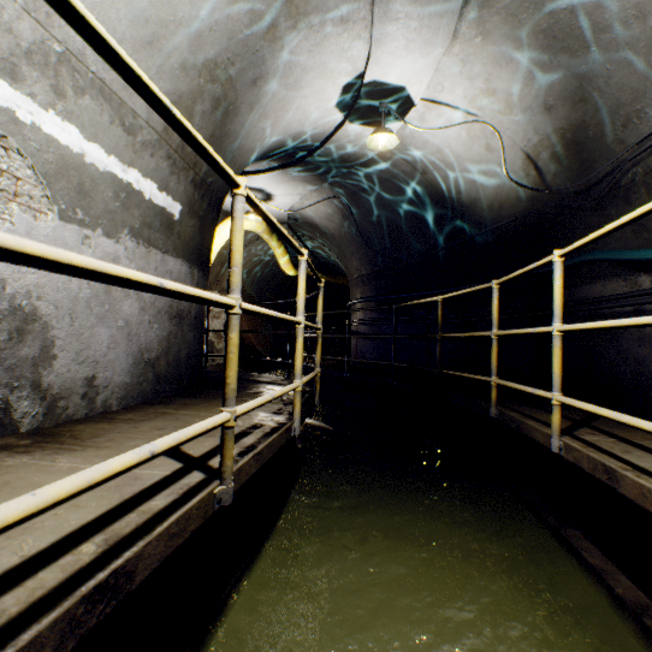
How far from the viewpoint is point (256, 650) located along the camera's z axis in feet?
6.10

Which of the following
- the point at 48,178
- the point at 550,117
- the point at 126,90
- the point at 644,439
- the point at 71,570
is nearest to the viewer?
the point at 71,570

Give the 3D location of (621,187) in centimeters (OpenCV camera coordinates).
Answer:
(298, -140, 384)

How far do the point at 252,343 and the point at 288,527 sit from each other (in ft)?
35.7

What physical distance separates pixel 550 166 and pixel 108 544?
5455 mm

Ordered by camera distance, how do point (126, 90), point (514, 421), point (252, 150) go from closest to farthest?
1. point (126, 90)
2. point (514, 421)
3. point (252, 150)

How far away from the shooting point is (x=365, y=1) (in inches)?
145

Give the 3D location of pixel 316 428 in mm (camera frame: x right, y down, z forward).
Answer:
(-159, 1856, 6940)

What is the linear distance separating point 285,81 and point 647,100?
345 centimetres

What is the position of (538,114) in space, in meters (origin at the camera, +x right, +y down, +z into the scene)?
(2.41, -2.40, 4.34)

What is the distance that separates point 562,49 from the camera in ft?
11.9

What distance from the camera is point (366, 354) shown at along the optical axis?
9.18 metres

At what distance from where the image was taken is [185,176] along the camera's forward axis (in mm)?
3772

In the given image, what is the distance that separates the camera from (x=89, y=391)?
2718mm

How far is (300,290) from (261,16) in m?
2.55

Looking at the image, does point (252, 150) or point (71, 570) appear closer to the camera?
point (71, 570)

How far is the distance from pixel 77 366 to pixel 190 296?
1878mm

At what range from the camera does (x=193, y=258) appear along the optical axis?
13.6 ft

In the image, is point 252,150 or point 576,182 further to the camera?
point 252,150

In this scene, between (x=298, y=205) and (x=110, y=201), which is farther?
(x=298, y=205)

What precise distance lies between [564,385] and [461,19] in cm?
421

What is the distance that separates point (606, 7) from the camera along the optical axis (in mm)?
3082

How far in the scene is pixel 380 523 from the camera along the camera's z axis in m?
3.35
